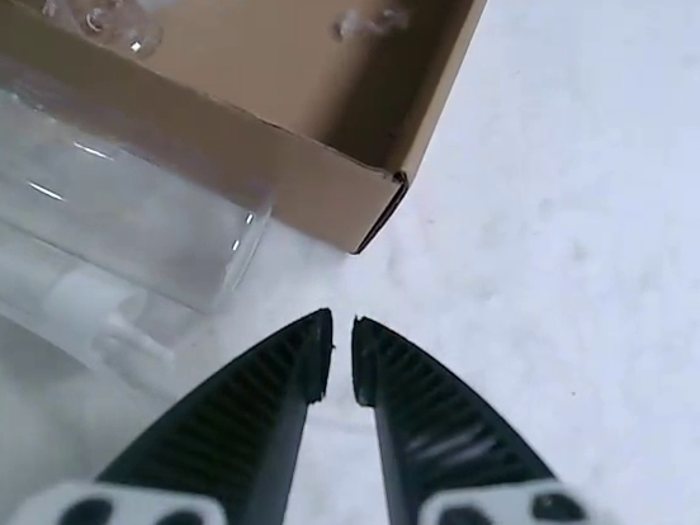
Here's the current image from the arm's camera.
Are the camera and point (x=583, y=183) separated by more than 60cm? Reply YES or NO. NO
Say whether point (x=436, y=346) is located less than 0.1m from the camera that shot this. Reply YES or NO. NO
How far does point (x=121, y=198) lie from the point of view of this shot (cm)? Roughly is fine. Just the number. 19
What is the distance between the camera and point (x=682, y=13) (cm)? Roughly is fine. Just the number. 30
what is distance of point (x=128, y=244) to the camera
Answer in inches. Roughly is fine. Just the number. 7
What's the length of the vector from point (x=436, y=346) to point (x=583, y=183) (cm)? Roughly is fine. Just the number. 10
